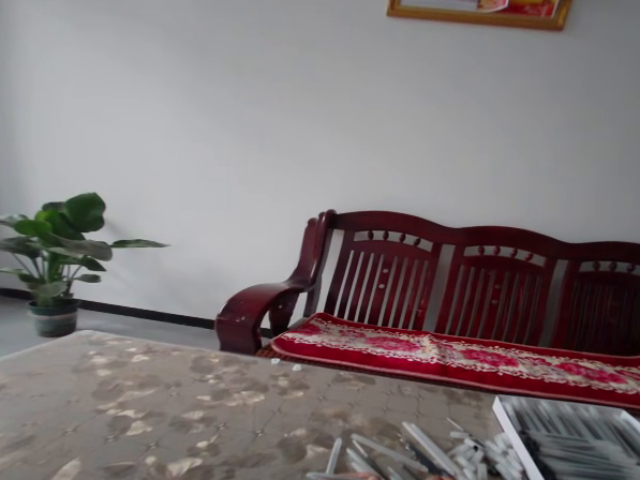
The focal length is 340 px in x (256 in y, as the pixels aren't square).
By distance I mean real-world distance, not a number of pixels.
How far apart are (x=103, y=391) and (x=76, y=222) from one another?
1.501 meters

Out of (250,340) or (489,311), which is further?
(489,311)

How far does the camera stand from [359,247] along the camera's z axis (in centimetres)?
150.3

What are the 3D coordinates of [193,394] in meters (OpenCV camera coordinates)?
(-0.210, 0.343, 0.575)

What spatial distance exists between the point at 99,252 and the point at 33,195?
0.734 meters

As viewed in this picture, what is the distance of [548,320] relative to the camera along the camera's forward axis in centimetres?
123.7

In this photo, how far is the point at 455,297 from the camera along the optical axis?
1356 mm

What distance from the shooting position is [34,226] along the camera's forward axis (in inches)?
66.92

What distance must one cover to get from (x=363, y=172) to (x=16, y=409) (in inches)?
58.37

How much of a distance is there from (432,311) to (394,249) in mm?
399

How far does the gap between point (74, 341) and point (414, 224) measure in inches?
46.80

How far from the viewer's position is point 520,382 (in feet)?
2.658

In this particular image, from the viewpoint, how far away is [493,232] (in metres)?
1.361

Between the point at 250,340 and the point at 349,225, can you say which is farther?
the point at 349,225

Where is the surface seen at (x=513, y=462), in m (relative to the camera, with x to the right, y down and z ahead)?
(0.267, 0.416, 0.372)

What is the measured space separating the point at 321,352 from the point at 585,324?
1162 mm

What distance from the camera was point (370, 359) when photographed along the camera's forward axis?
93.4cm

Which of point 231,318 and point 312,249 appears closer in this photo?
point 231,318

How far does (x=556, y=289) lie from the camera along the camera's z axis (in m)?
1.257

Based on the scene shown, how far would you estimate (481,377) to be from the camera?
2.725 ft

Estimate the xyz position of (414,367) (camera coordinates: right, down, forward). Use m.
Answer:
(0.268, 0.487, 0.885)
